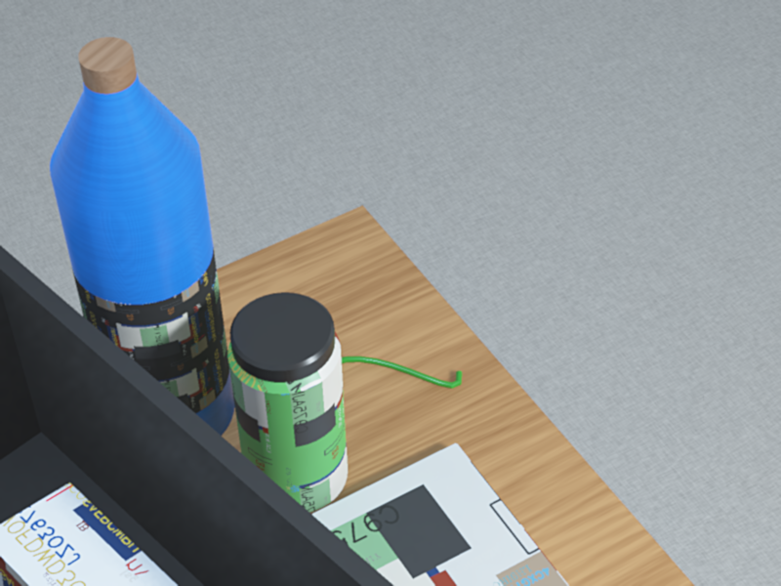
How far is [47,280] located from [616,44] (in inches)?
42.69

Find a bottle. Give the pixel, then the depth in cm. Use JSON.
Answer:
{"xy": [143, 231], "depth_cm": 92.7}

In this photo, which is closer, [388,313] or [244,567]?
[244,567]

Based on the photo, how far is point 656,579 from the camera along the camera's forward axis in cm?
101.4

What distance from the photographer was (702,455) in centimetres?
223.3

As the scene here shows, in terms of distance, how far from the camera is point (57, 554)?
0.912m

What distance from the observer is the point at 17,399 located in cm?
106.1

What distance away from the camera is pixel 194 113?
2740 mm

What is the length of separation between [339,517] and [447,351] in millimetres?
166

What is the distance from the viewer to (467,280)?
97.06 inches

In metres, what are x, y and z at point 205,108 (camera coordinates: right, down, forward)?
(-0.316, -0.314, 2.748)

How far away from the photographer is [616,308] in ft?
7.947

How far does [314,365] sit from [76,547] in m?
0.172

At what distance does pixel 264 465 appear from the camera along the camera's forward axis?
1012 mm

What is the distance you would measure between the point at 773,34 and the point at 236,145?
977mm

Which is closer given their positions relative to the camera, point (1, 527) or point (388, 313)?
point (1, 527)

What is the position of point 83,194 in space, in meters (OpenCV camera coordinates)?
(-0.174, -0.056, 0.914)

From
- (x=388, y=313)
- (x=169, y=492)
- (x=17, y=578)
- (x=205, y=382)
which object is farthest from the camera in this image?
(x=388, y=313)
